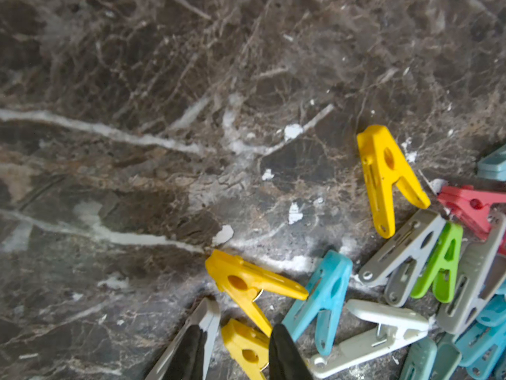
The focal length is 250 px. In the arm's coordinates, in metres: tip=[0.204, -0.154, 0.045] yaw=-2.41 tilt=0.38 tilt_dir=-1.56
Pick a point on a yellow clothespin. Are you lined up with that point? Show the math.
Yellow clothespin: pixel (246, 343)
Spot straight below the gripper: (216, 287)
Offset right in the picture ≈ 0.013 m
Offset up in the picture ≈ -0.025 m
Picture right, in the arm's axes = (cos(yaw), sin(yaw)) = (cos(-2.41), sin(-2.41)) = (-0.744, -0.668)
Picture up, in the arm's axes = (-sin(yaw), cos(yaw)) = (0.668, -0.744)
Move = offset right · picture right + offset up · picture up = 0.013 · (-0.744, -0.668) + (-0.025) · (0.668, -0.744) = (-0.026, 0.010) m
Goal = tip + move = (0.204, -0.154) + (-0.026, 0.010) = (0.178, -0.144) m
Length of the move = √((-0.026)² + 0.010²) = 0.028 m
Lined up (within 0.02 m)? 0.028 ≥ 0.02, so no
